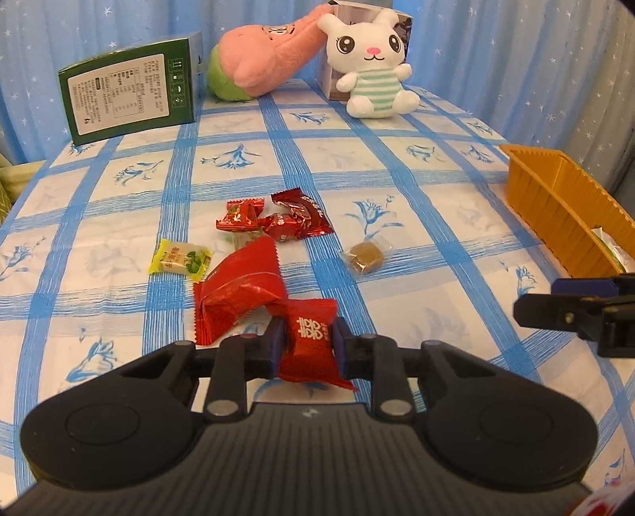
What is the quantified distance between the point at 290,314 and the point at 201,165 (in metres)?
0.23

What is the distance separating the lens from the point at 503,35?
51.6cm

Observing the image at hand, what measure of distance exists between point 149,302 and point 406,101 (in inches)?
16.88

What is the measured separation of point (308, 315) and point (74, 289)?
7.53 inches

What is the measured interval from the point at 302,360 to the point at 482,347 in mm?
141

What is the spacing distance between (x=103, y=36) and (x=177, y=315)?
84.5 centimetres

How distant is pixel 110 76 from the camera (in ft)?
0.94

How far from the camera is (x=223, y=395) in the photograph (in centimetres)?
6.4

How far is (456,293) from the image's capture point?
0.709 ft

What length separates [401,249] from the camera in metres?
0.24

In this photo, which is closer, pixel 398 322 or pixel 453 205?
pixel 398 322

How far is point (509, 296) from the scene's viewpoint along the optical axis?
0.713 feet

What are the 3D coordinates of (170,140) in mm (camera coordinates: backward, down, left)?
(-341, -145, 183)

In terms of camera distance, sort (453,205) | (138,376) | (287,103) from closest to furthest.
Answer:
(138,376) → (453,205) → (287,103)

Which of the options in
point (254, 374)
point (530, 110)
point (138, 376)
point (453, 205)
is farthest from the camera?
point (530, 110)

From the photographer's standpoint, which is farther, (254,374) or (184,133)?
(184,133)

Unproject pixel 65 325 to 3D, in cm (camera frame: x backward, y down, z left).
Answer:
(-16.0, 5.5, 18.2)

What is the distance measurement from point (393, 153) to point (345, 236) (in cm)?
17.5

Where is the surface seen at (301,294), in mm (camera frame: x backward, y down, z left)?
(-206, 30, 6)

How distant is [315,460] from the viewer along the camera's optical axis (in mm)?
45

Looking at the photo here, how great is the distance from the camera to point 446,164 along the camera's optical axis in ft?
1.17

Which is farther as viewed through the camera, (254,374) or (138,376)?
(254,374)

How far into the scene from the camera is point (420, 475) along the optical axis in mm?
39
